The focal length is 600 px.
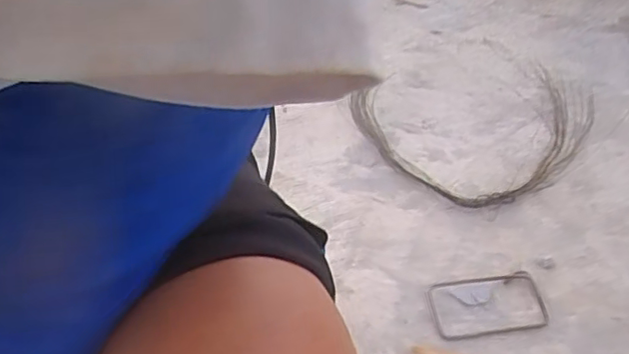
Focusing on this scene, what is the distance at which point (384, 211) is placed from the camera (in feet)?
3.18

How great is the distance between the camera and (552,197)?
106.4cm

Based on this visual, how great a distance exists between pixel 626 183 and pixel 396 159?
420 millimetres

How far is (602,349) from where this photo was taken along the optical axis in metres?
0.86

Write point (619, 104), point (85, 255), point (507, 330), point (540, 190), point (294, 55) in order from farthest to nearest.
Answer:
point (619, 104)
point (540, 190)
point (507, 330)
point (85, 255)
point (294, 55)

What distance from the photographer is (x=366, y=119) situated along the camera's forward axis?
3.852 feet

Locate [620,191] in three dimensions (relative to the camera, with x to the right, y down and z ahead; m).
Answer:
(0.546, 0.026, 1.061)

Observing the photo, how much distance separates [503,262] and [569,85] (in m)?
0.56

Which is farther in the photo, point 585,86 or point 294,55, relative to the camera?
point 585,86

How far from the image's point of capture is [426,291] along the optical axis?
0.86 metres

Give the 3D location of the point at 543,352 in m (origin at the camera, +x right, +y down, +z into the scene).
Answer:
(0.328, 0.251, 0.853)

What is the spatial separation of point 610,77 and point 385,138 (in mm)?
590

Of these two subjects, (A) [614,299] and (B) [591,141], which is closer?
(A) [614,299]

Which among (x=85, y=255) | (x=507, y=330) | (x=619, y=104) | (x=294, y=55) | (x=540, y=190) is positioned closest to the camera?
(x=294, y=55)

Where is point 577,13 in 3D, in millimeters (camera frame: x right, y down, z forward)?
(684, -424, 1547)

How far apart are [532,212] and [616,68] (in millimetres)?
557

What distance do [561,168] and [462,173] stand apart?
7.11 inches

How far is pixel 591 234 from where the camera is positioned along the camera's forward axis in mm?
979

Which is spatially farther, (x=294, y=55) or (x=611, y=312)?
(x=611, y=312)

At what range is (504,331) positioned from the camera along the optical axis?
85.6 centimetres

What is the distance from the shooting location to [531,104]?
1231 millimetres

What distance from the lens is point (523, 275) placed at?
0.91 metres

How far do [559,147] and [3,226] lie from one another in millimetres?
1090
